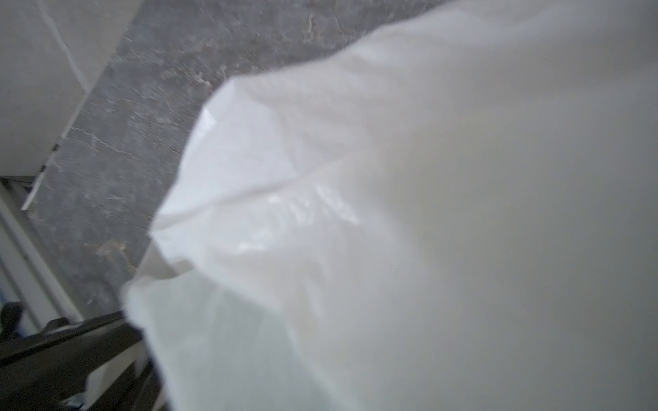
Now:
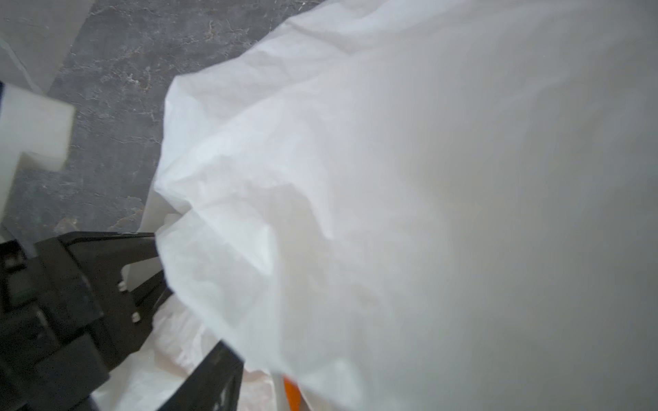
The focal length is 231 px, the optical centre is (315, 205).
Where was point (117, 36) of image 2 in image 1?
[184, 23]
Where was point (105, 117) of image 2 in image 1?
[166, 123]
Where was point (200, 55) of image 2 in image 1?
[295, 59]
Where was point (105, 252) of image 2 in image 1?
moved
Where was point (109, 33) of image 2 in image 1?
[174, 18]
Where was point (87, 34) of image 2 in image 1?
[146, 17]
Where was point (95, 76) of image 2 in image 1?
[154, 70]
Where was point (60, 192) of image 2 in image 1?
[106, 206]
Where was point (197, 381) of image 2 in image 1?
on the gripper
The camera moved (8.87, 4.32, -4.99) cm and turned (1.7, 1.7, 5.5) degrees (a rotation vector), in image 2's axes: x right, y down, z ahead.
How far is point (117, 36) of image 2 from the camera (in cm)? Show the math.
Match in image 1: (184, 23)
Lens distortion: small, but non-square pixels can throw off triangulation
Estimated depth ≈ 28.4 cm
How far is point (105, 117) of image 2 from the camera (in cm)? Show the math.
Match in image 1: (166, 123)
Lens distortion: small
Corrected for the turn = (166, 123) rotated by (-1.7, -1.7, -5.5) degrees = (151, 144)
Shift in x = 151 − 105 = 46 px
Pixels from centre = 151 − 315 = -164 px
Depth = (focal length × move right − pixels from centre × move ahead) / shift = (231 × 8.87 − (-164) × (-4.99)) / 46 = (2048.97 − 818.36) / 46 = 1230.61 / 46 = 26.8 cm
